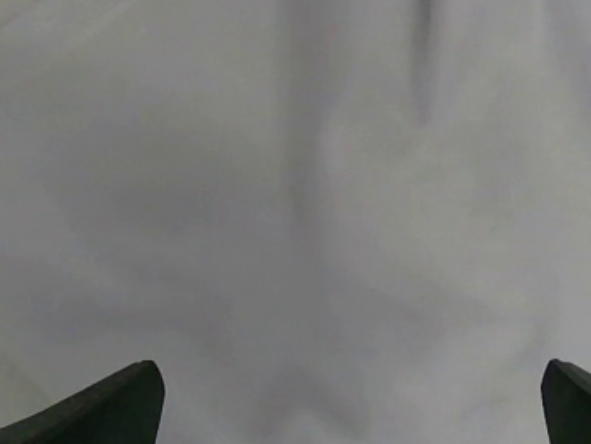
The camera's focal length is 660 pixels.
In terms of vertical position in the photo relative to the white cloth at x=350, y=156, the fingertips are further down.
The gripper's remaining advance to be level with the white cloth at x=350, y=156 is 10.7 centimetres.
